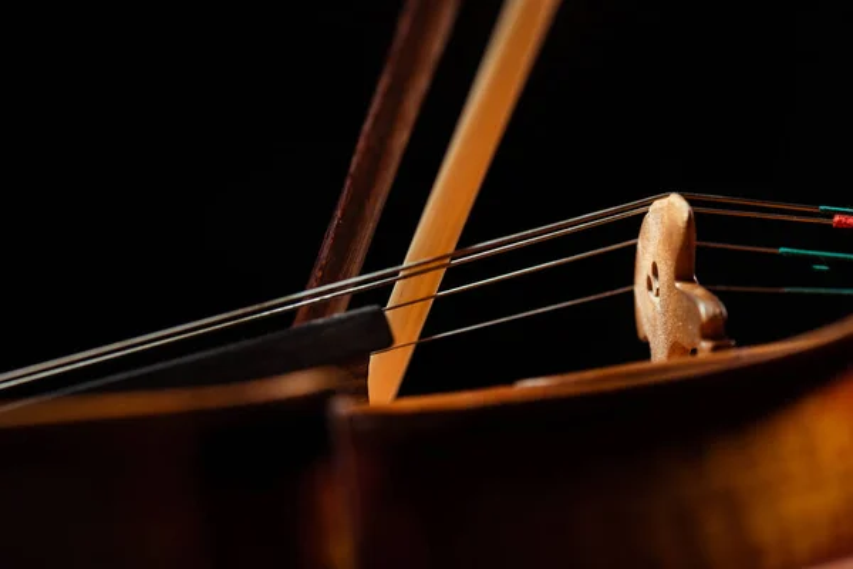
Is the gap between the camera and the spot at (211, 404) smaller than 8.4 centimeters? Format: JSON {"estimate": false}
Can you estimate how far the wooden violin bridge at (674, 286) is from the spot at (167, 474) (centimeters)? Format: JSON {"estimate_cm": 10.9}
Depth to the spot at (77, 4), please. In centimeters, please. Format: JSON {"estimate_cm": 30.0}
Answer this for the image: the spot at (695, 472) closer to the camera than the wooden violin bridge at (674, 286)? Format: JSON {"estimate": true}
Tell me if the spot at (167, 474) is nearer to the camera than 6.8 centimeters. Format: JSON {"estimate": false}
If you stretched a string from the spot at (77, 4) straight to the spot at (211, 404), how long would it be (centimeters)? Format: JSON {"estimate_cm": 20.7}
